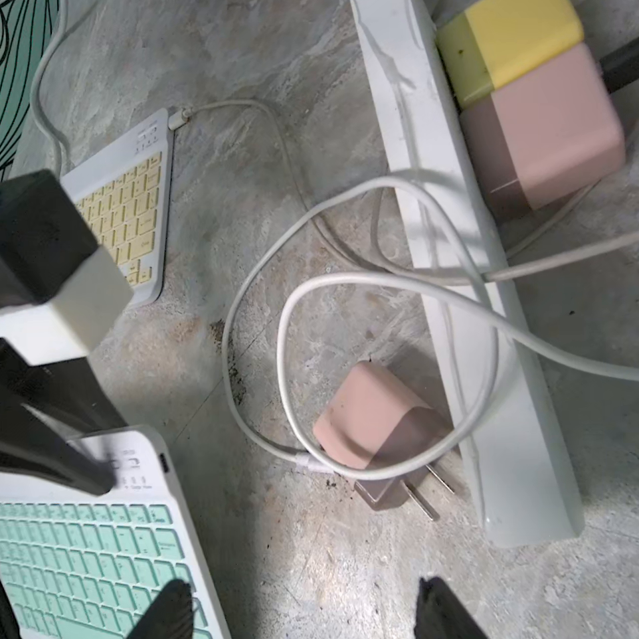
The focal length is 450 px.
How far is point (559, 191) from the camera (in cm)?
16.5
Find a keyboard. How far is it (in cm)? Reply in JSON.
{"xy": [86, 556], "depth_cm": 26.8}
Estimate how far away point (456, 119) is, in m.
0.174
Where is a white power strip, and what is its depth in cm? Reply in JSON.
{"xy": [519, 473], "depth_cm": 13.1}
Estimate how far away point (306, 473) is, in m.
0.224
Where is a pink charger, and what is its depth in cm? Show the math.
Position in the image: (542, 129)
Endpoints: (515, 80), (571, 192)
Apparent size = √((571 - 515)² + (192 - 80)²) = 125 px
Real size ≈ 4.3 cm
Depth = focal length × real size / apparent size = 450 × 4.3 / 125 = 15.5 cm
